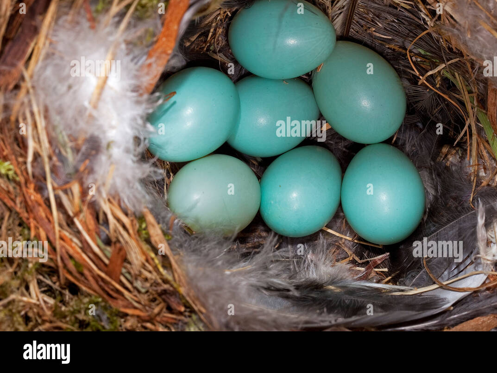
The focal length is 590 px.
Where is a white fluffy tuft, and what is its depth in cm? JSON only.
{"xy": [111, 111], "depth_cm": 8.4}
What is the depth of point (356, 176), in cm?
11.0
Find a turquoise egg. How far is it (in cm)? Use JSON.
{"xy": [281, 36], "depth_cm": 10.0}
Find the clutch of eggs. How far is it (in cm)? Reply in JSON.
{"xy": [269, 133], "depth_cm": 11.1}
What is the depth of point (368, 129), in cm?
11.0
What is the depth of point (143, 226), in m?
0.088
